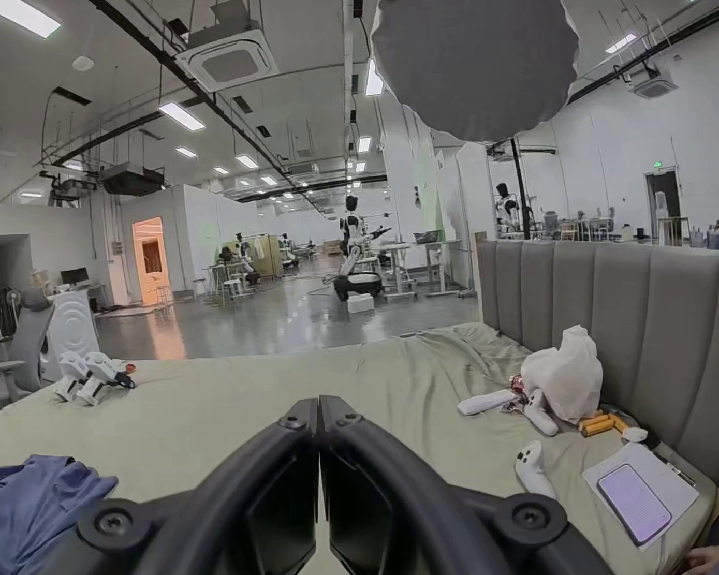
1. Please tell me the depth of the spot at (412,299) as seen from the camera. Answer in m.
4.02 m
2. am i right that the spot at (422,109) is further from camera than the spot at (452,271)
No
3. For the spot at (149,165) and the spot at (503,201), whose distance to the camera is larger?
The spot at (149,165)
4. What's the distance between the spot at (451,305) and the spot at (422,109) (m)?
2.68 m
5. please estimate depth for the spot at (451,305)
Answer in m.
3.46 m
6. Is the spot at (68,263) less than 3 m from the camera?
No
